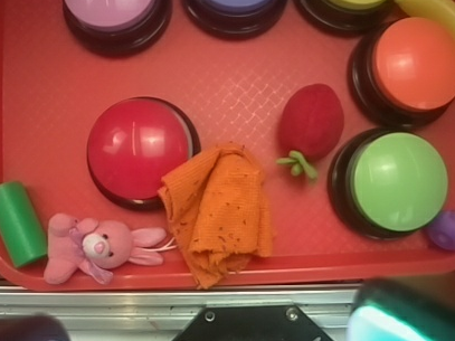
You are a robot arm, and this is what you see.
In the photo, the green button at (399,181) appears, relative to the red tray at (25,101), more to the right.
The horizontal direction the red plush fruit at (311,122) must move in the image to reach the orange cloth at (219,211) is left.
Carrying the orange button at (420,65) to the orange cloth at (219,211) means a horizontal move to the left in the frame.
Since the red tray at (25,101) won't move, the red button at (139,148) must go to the left in the image to meet it.
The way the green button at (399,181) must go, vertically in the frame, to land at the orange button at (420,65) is up.
